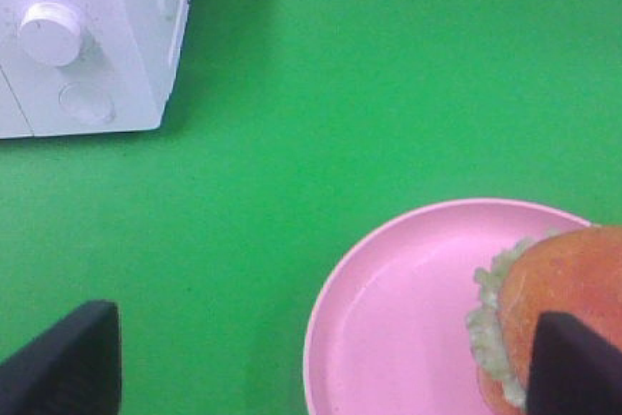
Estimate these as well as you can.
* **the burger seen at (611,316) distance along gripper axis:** 15 centimeters
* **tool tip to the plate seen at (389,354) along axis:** 23 centimeters
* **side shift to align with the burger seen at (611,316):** Right by 12 centimeters
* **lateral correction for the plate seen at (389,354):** Right by 4 centimeters
